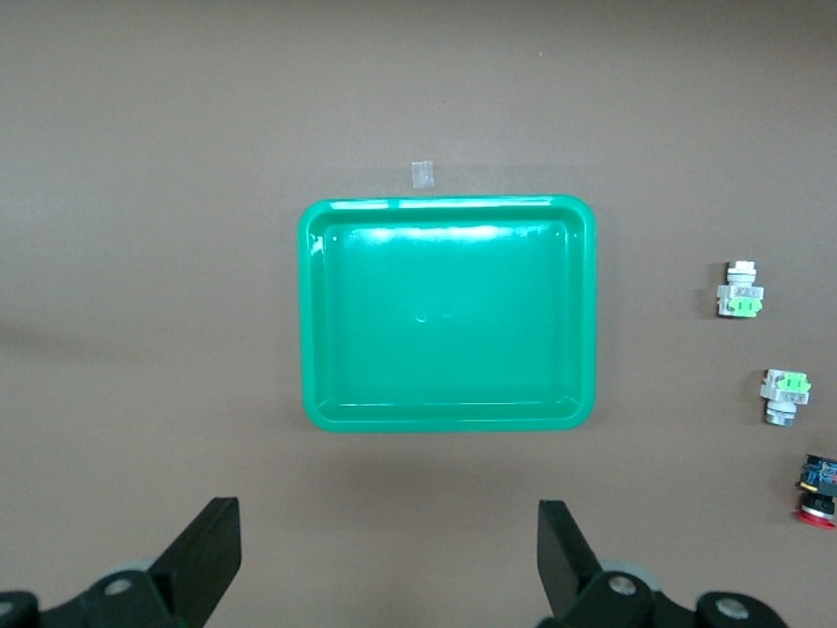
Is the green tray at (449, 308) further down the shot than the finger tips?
No.
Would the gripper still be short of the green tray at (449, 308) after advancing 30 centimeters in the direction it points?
yes
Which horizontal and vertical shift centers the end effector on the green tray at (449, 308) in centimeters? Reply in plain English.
Slide 4 centimeters to the right and 4 centimeters up.
